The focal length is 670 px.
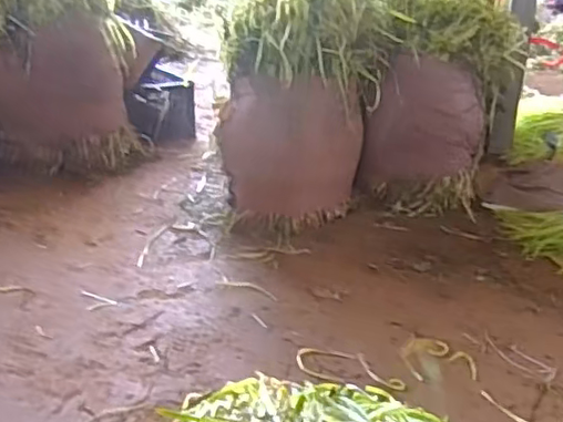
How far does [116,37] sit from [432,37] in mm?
1147

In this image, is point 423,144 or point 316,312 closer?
point 316,312

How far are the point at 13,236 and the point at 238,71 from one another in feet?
2.574

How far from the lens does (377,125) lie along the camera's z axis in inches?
81.71

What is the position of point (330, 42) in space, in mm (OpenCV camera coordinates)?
(132, -445, 1783)

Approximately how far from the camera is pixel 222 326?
5.093ft

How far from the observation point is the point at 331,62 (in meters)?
1.802

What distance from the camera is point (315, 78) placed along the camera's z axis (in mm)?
1814

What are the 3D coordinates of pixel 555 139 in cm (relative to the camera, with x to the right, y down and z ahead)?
(111.6, -29.4, 266.3)

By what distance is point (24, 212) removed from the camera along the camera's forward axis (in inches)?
84.72

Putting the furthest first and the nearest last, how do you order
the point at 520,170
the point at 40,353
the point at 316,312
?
1. the point at 520,170
2. the point at 316,312
3. the point at 40,353

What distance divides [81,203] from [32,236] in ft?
0.961

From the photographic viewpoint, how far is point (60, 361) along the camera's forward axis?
4.600 ft

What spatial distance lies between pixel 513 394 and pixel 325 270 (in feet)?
2.073

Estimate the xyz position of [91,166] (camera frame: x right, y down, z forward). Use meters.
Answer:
(-0.667, -0.156, 2.439)

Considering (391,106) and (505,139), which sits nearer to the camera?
(391,106)

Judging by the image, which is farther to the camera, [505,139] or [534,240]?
[505,139]

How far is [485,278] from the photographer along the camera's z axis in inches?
69.75

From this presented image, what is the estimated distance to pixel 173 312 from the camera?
1608mm

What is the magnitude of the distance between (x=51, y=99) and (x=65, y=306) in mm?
987

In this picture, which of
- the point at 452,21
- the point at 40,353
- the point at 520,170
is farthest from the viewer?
the point at 520,170

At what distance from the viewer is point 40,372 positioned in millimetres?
1365

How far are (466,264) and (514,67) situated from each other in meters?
0.802
